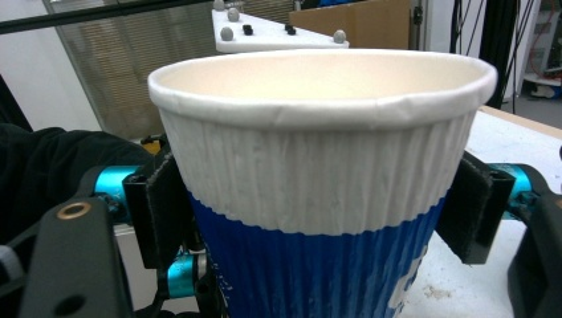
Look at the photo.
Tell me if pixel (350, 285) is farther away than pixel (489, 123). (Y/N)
N.

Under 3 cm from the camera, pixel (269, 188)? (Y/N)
N.

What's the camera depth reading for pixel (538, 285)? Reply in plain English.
From the lens, pixel (538, 285) is about 6.2 cm away.

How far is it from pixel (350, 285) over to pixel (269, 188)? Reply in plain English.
Pixel (350, 285) and pixel (269, 188) sit about 2.9 cm from each other.

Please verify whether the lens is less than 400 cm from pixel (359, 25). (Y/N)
Y.

